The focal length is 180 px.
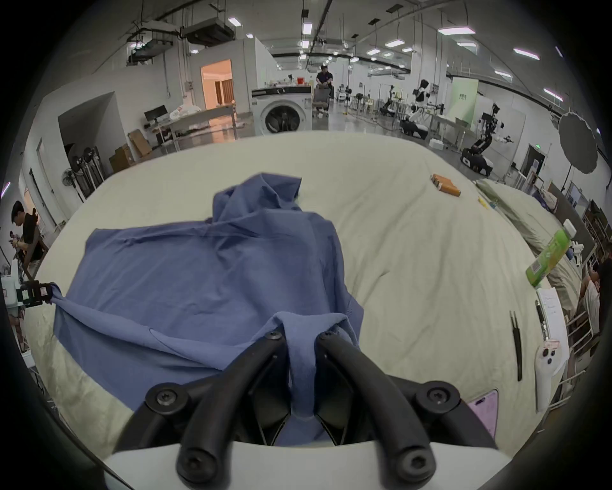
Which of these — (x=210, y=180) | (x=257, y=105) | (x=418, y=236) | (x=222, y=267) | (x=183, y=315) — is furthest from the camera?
(x=257, y=105)

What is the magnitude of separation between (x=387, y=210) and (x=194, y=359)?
1.140 ft

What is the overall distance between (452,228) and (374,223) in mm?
180

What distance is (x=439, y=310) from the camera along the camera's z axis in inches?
7.08

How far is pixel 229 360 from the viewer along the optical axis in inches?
4.02

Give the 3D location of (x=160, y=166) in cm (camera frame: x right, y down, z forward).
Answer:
(-64.9, -35.1, 58.2)

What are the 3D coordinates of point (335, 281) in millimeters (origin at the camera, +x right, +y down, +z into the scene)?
(33, 41, 204)

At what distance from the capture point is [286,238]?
0.223 m

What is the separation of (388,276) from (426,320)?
0.077 meters

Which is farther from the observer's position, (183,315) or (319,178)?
(319,178)

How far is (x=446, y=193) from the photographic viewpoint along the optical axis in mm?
381

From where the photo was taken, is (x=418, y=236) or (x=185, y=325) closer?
(x=185, y=325)

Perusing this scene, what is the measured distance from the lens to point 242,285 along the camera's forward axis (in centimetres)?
20.3

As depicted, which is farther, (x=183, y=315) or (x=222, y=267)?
(x=222, y=267)

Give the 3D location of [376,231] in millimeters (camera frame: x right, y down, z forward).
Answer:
(111, -22, 273)

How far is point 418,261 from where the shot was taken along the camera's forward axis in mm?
231

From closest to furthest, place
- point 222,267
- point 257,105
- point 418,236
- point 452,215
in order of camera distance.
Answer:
point 222,267 < point 418,236 < point 452,215 < point 257,105

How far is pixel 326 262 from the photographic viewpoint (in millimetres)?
217

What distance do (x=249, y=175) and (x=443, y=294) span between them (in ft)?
1.510

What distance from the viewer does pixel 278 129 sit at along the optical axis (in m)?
1.685

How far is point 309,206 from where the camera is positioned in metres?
0.316

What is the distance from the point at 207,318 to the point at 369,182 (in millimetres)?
400

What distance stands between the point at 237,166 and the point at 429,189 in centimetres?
52.6
